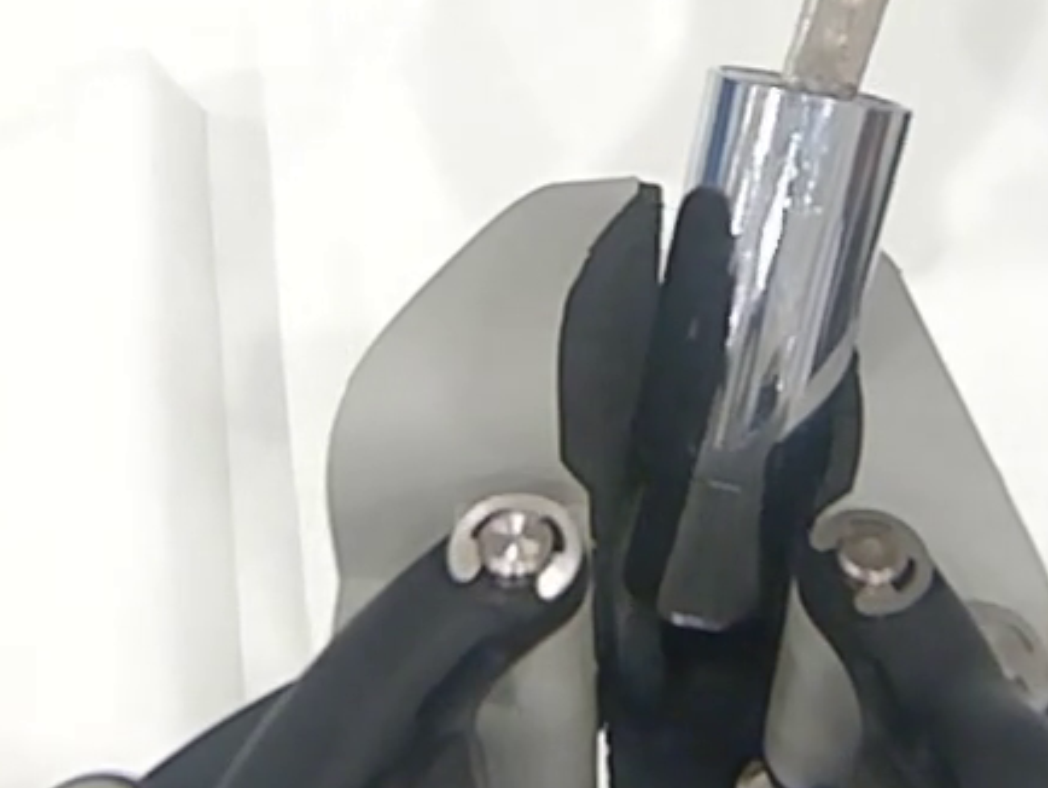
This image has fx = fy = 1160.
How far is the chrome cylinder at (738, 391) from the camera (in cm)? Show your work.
Physical size: about 5.1 cm
Edges: (680, 625), (813, 93)
Size in pixels = sqrt((813 - 680)^2 + (625 - 93)^2) = 548 px
Depth = focal length * physical size / size in pixels = 1160 * 5.1 / 548 = 10.8 cm
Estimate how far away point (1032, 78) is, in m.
0.413
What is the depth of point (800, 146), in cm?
10.4
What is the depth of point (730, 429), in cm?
10.6
